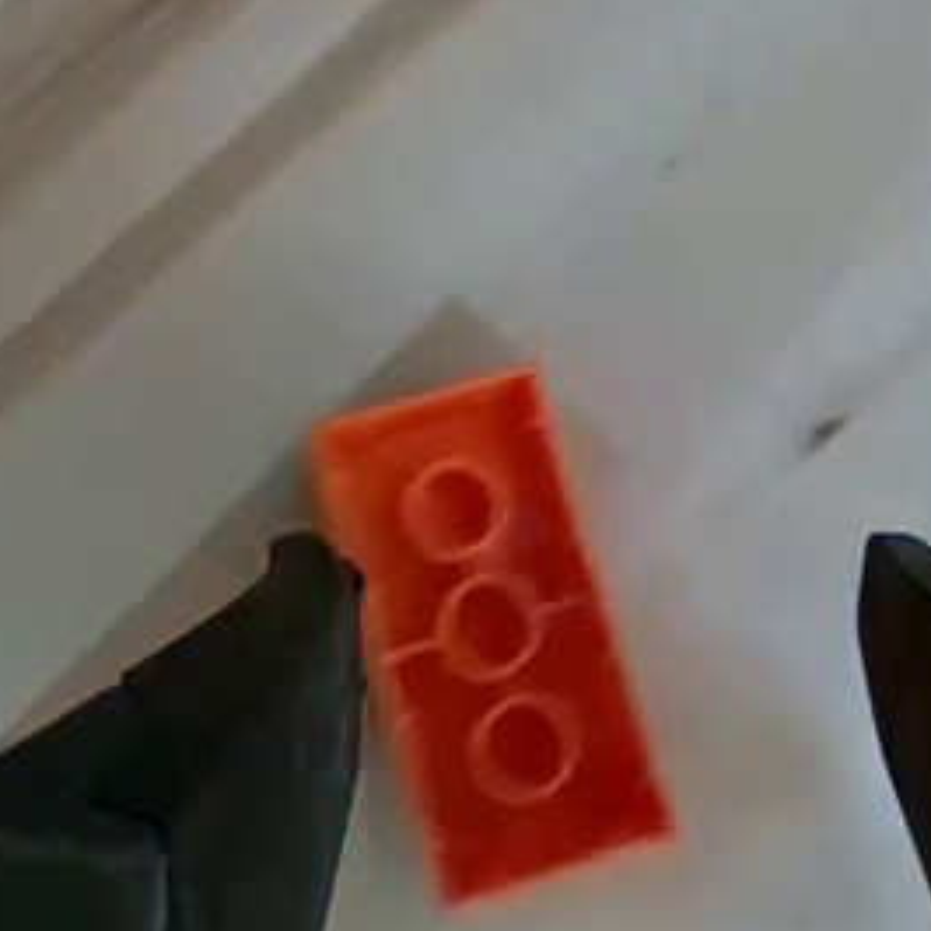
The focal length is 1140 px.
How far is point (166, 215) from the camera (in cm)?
18.0
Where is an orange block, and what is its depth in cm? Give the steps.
Location: (446, 491)
Endpoints: (418, 401), (559, 871)
Size in the image = √((559 - 418)² + (871 - 401)²) = 491 px
True size ≈ 6.3 cm
Depth = focal length × true size / size in the image = 1140 × 6.3 / 491 = 14.6 cm
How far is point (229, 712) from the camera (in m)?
0.071
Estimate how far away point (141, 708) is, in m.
0.072
